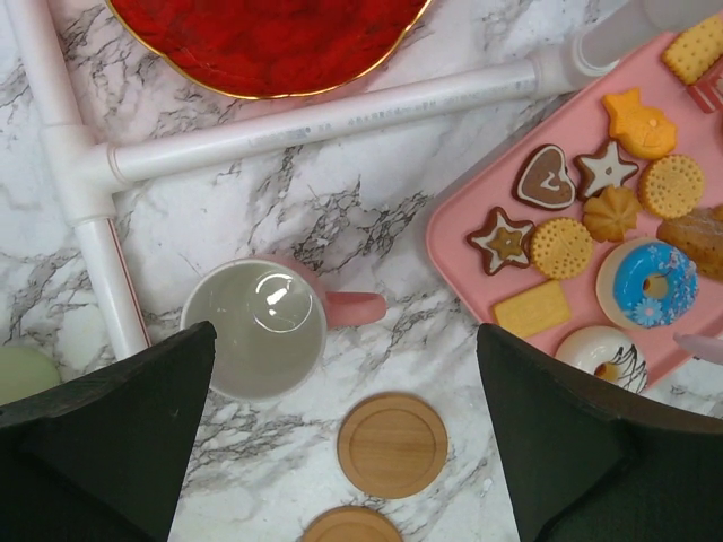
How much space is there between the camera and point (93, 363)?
351 mm

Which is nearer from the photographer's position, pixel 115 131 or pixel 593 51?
pixel 593 51

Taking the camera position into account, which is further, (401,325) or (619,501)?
(401,325)

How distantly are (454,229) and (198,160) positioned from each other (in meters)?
0.195

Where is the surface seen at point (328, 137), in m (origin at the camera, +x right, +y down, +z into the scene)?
(-0.026, -0.099, 0.315)

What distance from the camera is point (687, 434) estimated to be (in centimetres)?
5.3

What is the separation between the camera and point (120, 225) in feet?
1.110

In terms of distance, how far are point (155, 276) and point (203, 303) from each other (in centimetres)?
11.2

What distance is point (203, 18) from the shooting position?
32.1 centimetres

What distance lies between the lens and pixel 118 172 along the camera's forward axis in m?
0.305

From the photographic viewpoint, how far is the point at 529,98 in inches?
13.19

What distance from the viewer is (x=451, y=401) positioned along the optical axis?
362mm

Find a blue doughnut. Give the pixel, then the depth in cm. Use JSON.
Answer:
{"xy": [656, 282], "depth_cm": 32.2}

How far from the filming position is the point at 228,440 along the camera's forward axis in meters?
0.361

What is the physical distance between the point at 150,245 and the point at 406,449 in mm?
260

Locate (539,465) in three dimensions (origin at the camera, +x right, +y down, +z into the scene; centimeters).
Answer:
(3.9, 4.2, 9.7)

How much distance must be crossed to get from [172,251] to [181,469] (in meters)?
0.252

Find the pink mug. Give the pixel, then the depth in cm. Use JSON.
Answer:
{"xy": [254, 329], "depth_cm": 33.0}

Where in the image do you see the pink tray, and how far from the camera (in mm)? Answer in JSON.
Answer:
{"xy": [458, 215], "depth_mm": 340}

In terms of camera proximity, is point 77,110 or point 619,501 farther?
point 77,110
